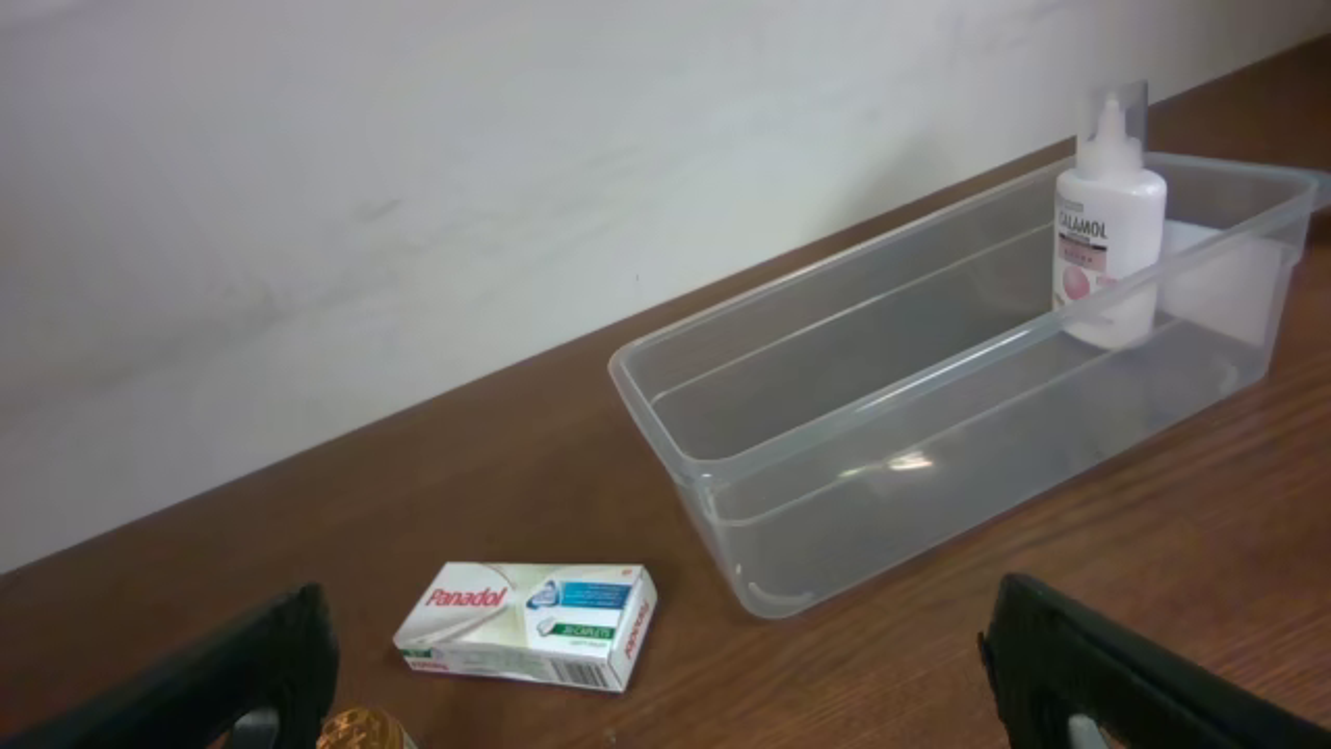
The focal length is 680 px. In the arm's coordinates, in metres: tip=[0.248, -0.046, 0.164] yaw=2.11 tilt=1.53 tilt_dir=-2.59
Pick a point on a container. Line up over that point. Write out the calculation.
Container: pixel (880, 398)
Spot straight below the gripper: below the picture
Error right in the picture ≈ 0.062 m
Error up in the picture ≈ 0.152 m
Picture right, in the arm's axes = (cos(yaw), sin(yaw)) = (cos(2.11), sin(2.11)) = (-0.513, 0.858)
Picture up, in the arm's axes = (-sin(yaw), cos(yaw)) = (-0.858, -0.513)
Move = error right · picture right + error up · picture up = 0.062 · (-0.513, 0.858) + 0.152 · (-0.858, -0.513) = (-0.162, -0.025) m
New position = tip + move = (0.248, -0.046) + (-0.162, -0.025) = (0.086, -0.071) m
Distance to move = √((-0.162)² + (-0.025)²) = 0.164 m
Lined up already (within 0.02 m)? 0.164 ≥ 0.02, so no
